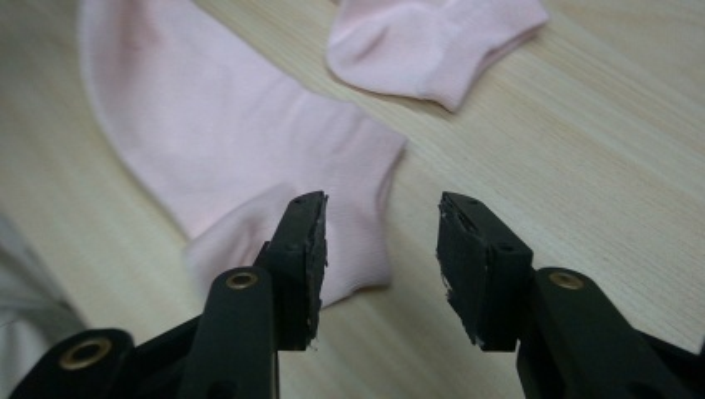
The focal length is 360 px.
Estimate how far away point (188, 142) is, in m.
0.16
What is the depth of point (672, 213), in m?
0.14
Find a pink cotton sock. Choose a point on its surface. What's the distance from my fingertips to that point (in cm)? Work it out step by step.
Where the fingertips would meet: pixel (380, 220), depth ≈ 11.2 cm
Pink cotton sock: pixel (231, 142), depth ≈ 15.8 cm
Forward = object depth − fingertip depth = 15.8 − 11.2 = 4.6 cm
Right of the fingertips ≈ -6.1 cm
Down from the fingertips ≈ -3.2 cm
Straight-line distance = √(forward² + right² + down²) = √(4.6² + (-6.1)² + (-3.2)²) = 8.3 cm
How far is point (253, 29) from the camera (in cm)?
18.0
